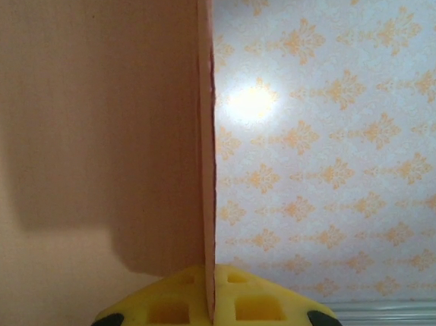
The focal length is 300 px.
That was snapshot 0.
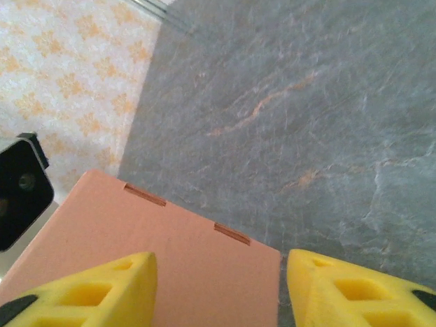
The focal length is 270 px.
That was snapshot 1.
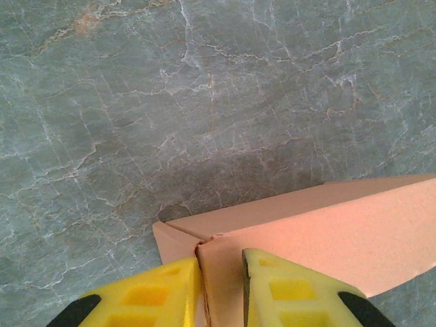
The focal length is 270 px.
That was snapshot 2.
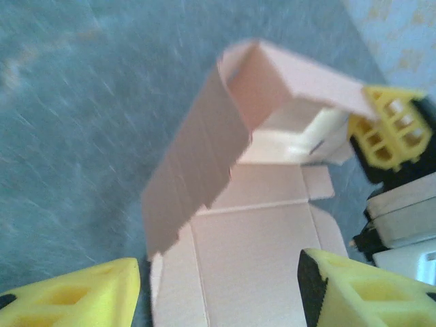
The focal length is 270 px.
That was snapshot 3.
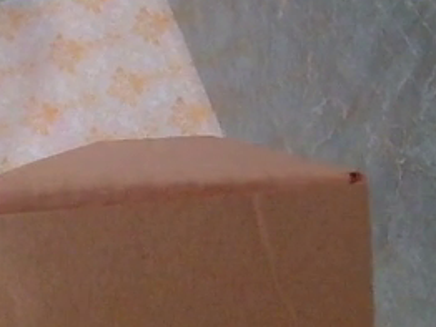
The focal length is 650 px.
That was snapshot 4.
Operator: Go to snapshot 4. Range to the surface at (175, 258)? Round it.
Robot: Maybe 7 cm.
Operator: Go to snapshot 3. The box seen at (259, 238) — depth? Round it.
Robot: 22 cm, roughly.
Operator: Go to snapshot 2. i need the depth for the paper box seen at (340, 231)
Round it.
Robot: Roughly 11 cm from the viewpoint.
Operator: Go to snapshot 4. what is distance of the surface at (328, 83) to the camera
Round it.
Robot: It's about 47 cm away.
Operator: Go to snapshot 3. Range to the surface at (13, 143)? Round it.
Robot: 14 cm from the camera.
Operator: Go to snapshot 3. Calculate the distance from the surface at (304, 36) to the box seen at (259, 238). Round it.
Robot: 33 cm or so.
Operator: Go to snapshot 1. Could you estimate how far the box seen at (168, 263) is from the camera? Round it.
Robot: It's roughly 11 cm from the lens.
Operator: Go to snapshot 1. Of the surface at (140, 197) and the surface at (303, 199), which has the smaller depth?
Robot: The nearer one is the surface at (140, 197).
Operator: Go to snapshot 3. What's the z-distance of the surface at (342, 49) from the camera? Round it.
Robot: Roughly 48 cm.
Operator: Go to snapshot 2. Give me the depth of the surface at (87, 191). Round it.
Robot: I'd estimate 17 cm.
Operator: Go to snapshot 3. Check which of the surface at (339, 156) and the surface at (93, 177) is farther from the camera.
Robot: The more distant is the surface at (339, 156).
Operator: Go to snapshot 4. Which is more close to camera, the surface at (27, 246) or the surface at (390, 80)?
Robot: That would be the surface at (27, 246).
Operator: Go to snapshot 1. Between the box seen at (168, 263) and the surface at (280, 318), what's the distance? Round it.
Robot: About 17 cm.
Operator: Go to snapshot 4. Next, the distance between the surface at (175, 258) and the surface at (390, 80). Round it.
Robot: They're about 34 cm apart.
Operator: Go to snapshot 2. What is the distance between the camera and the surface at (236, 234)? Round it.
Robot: 9 cm from the camera.
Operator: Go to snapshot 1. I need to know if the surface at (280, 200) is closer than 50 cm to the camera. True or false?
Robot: True.
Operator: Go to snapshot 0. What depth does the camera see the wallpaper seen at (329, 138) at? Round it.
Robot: Close to 48 cm.
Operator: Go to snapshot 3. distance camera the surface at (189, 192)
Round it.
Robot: Depth: 13 cm.
